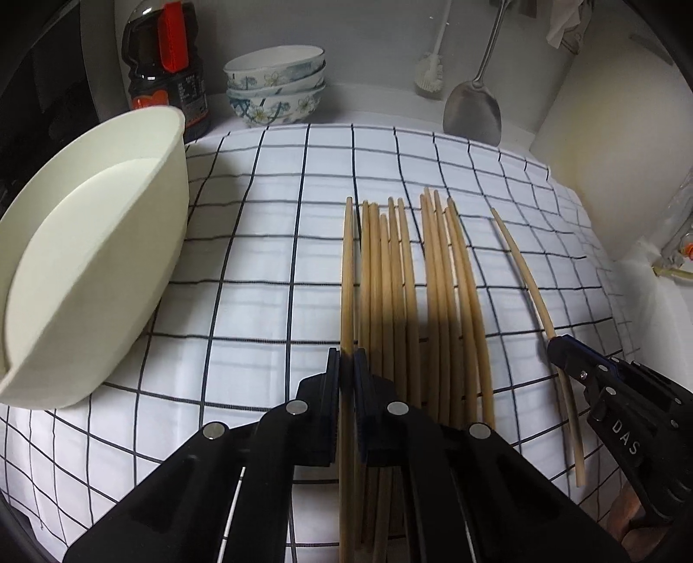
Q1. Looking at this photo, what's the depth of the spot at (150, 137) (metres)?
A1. Measured from the camera, the spot at (150, 137) is 0.178 m away.

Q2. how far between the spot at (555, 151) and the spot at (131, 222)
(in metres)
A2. From the spot at (555, 151) to the spot at (131, 222) it is 0.561 m.

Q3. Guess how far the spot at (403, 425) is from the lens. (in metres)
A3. From the viewpoint of this photo, the spot at (403, 425) is 0.071 m away.

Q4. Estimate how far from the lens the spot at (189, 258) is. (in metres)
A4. The estimated depth of the spot at (189, 258) from the camera is 0.168 m.

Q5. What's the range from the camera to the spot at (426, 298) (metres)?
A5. In camera coordinates, the spot at (426, 298) has a depth of 0.172 m.

